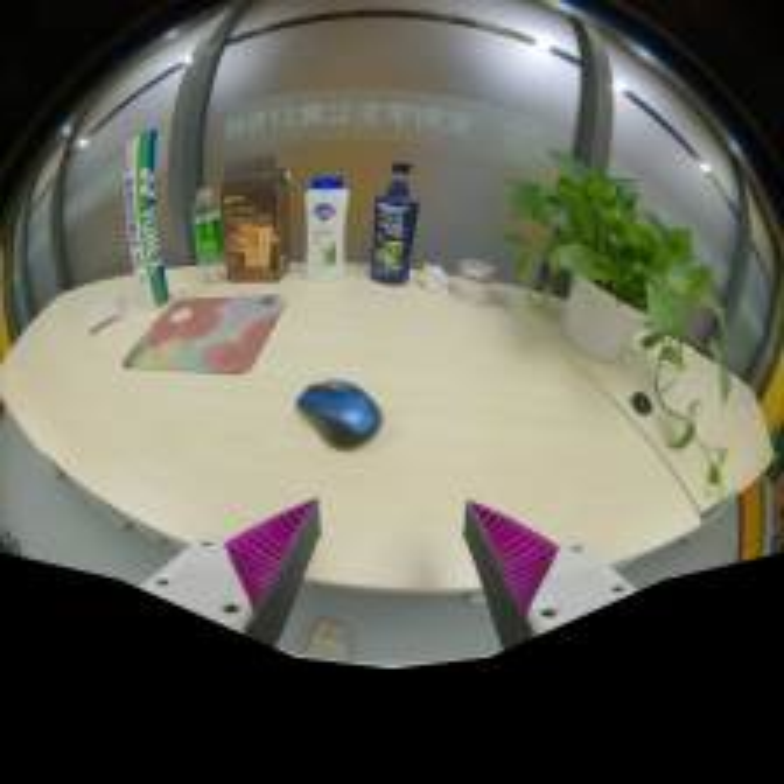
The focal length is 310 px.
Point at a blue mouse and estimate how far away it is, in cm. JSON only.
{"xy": [341, 414], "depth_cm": 28.0}
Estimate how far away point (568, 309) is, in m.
0.494
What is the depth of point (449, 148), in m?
0.512
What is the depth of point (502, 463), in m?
0.297
